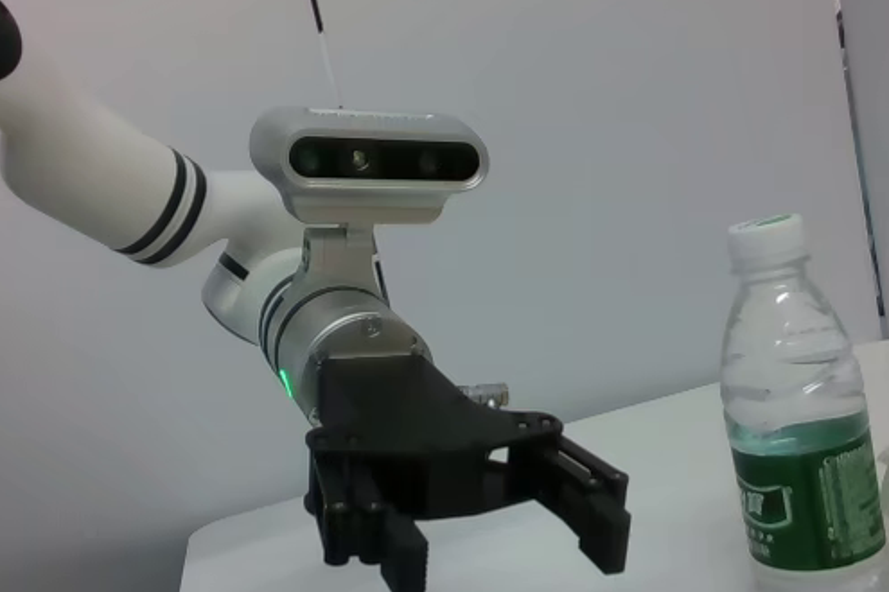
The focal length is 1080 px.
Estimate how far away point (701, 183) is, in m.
0.888
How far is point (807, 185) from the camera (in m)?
0.901
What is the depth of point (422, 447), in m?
0.346
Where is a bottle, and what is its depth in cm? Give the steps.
Position in the image: (791, 372)
Opposite edges: (727, 431), (866, 410)
Size in the image = sqrt((866 - 727)**2 + (431 - 410)**2) = 141 px
Real size ~ 5.8 cm
Distance from the camera = focal length * real size / size in the image = 1080 * 5.8 / 141 = 44.4 cm
